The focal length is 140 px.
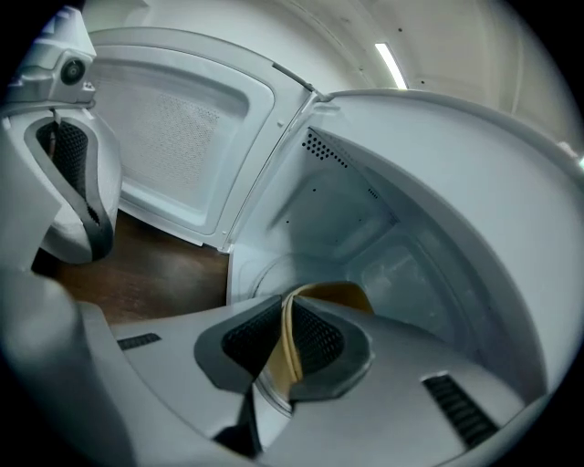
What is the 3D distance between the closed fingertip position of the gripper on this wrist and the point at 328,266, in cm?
20.7

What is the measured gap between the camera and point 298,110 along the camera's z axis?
9.9 centimetres

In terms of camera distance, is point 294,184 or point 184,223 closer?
point 294,184

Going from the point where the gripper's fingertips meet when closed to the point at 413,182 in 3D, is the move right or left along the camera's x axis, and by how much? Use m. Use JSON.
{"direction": "right", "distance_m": 0.047}

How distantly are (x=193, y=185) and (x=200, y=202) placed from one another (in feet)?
0.08

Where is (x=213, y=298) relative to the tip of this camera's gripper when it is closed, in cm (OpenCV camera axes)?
(-10.0, 4.3, 6.2)

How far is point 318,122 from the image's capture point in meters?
0.09

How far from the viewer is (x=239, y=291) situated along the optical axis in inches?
6.10

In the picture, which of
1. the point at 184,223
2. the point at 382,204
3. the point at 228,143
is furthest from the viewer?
the point at 382,204

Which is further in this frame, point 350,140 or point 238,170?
point 238,170

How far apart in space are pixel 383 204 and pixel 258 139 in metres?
0.21

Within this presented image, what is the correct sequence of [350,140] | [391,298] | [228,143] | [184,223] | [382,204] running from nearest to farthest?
[350,140] → [228,143] → [184,223] → [382,204] → [391,298]

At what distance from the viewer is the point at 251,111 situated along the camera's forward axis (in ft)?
0.32

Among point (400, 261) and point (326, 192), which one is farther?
point (400, 261)

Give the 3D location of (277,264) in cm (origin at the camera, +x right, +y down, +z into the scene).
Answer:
(-2.1, 5.6, 21.8)

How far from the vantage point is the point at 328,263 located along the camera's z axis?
0.984 ft

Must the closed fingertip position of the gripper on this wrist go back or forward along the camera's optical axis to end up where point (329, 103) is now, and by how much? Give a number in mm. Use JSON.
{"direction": "back", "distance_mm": 20}

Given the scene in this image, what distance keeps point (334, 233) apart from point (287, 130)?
0.19 metres

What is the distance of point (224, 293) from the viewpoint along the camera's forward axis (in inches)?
7.25

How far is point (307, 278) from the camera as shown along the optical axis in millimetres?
233

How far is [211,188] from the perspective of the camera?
151 mm

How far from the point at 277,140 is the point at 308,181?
2.38 inches

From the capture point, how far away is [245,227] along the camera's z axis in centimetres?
17.9

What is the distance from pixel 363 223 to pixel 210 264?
0.925 ft

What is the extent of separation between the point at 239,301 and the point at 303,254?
148 millimetres

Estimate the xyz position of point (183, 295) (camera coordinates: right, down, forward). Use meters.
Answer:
(-0.140, 0.086, 0.145)

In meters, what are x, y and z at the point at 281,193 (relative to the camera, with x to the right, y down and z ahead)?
(-0.010, -0.041, 0.153)
